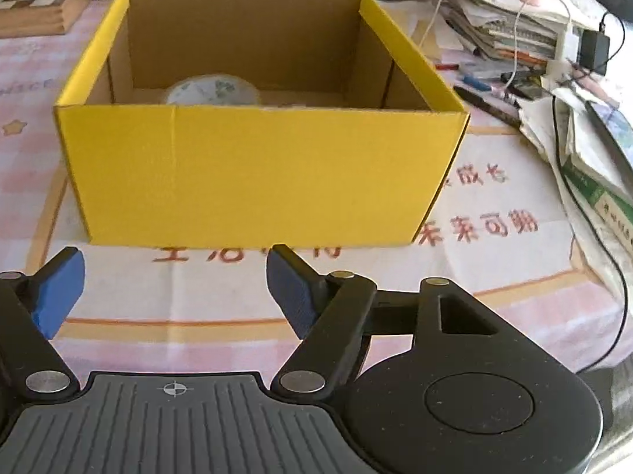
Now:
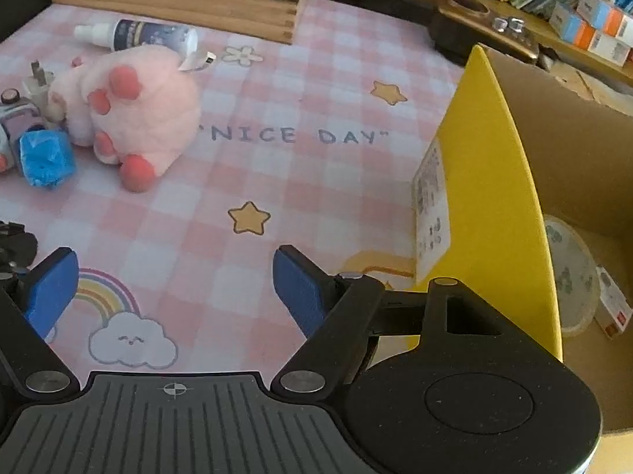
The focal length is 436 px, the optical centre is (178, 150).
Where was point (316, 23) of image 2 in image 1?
[90, 17]
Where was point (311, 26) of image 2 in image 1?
[85, 20]
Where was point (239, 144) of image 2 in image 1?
[15, 94]
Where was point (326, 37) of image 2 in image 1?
[93, 23]
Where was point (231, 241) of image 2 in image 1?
[1, 141]
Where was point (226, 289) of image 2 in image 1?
out of view
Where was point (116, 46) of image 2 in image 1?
out of view
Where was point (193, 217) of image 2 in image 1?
out of view
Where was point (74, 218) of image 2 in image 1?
out of view
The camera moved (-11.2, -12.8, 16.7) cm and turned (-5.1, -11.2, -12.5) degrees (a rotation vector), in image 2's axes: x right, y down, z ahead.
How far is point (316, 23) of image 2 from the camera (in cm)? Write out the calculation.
Match in image 1: (90, 17)
Lens distortion: too large to triangulate
Estimated depth ~ 45.4 cm
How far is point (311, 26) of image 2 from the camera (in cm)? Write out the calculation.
Match in image 1: (85, 20)
Lens distortion: too large to triangulate
Estimated depth ~ 44.8 cm
